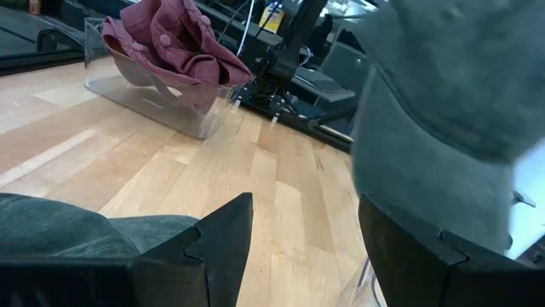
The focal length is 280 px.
- end effector approach distance the container at (162, 98): 0.38 metres.
- left/right shift for the container at (162, 98): Left by 0.21 metres.
